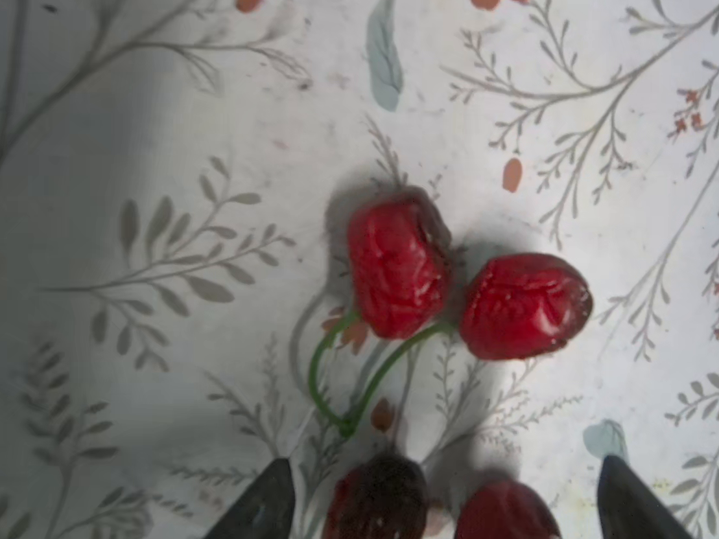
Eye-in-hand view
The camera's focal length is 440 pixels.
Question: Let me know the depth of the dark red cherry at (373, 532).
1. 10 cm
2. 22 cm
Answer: 1

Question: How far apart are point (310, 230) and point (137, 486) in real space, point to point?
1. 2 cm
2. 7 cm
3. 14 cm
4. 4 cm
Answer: 2

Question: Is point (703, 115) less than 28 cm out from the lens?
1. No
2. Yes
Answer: 2

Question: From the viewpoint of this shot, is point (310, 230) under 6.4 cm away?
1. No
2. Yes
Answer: 1

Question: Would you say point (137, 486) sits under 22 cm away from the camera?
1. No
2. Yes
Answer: 2

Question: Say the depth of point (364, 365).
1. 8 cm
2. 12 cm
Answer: 2

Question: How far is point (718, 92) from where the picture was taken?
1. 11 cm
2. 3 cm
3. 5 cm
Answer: 1

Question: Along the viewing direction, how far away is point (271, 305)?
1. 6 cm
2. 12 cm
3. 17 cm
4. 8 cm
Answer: 2

